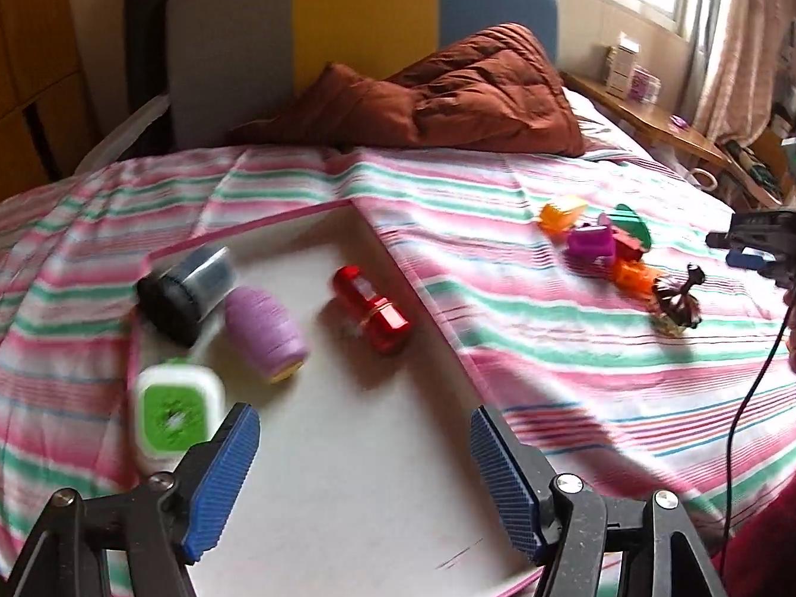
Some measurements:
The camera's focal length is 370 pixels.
Answer: to be horizontally centred in the photo, the green-and-white box at column 177, row 413 moves right.
Along the image's vertical axis, the green-and-white box at column 177, row 413 is displaced from the dark jar in this direction: down.
